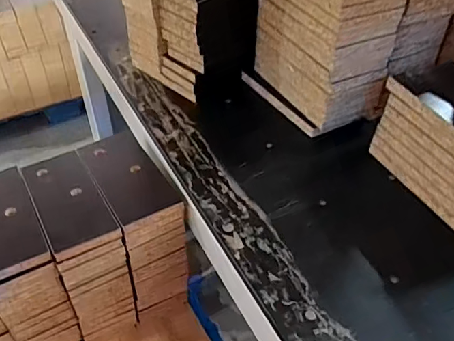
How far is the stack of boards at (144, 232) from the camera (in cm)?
72.9
